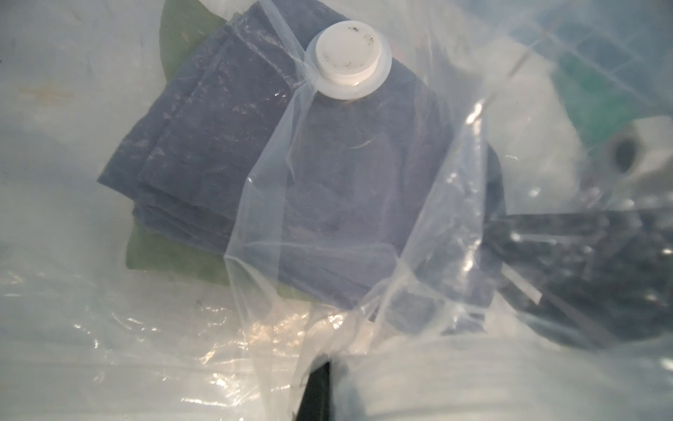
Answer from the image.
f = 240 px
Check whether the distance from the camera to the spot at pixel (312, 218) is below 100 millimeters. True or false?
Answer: false
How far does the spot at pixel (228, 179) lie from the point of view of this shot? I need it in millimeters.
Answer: 136
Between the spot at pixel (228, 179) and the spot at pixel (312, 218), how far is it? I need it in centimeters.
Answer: 5.3
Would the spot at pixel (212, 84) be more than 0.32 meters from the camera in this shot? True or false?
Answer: false
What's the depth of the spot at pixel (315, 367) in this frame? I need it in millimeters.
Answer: 82
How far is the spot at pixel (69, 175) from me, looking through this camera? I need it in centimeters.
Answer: 13.2
